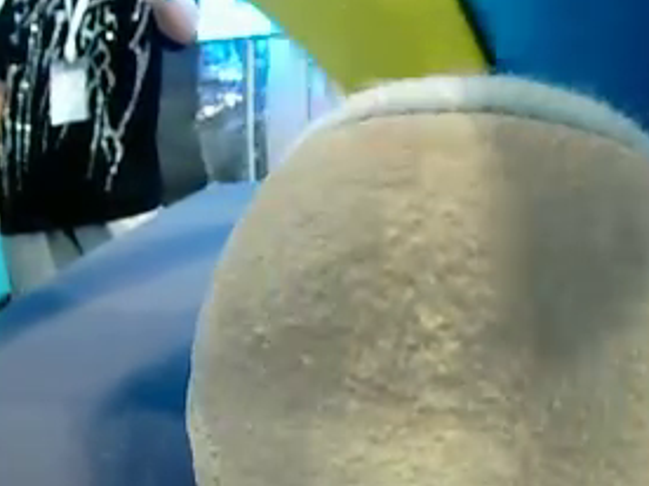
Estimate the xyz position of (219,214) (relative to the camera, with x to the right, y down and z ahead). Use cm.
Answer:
(-14.1, -4.0, 65.6)

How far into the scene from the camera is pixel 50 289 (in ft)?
1.39

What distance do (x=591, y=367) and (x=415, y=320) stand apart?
0.065 feet

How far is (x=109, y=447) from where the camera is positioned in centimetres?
19.8

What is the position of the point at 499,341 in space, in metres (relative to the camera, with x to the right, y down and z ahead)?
(0.018, 0.010, 0.047)

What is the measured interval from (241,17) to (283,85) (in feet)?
1.42

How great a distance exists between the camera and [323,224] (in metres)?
0.06

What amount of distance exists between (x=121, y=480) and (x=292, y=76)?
206.5 cm

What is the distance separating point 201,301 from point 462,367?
0.33m

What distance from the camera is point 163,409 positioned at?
0.23 m

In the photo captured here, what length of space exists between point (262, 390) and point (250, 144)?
2190mm

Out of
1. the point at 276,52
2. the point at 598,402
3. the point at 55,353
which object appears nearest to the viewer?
the point at 598,402

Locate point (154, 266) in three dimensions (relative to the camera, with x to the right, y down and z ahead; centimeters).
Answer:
(-16.4, 1.7, 45.5)

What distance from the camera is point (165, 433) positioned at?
20.6cm

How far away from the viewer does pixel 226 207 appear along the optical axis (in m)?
0.70

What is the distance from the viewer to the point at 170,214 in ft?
2.24

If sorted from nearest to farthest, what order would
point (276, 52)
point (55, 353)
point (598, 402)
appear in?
point (598, 402) < point (55, 353) < point (276, 52)

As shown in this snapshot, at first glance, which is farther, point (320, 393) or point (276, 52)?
point (276, 52)

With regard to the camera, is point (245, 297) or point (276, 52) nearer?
point (245, 297)

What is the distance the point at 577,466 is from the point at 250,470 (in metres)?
0.04

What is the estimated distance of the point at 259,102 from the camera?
6.991 ft

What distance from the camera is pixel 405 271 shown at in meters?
0.05

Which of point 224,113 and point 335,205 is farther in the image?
point 224,113
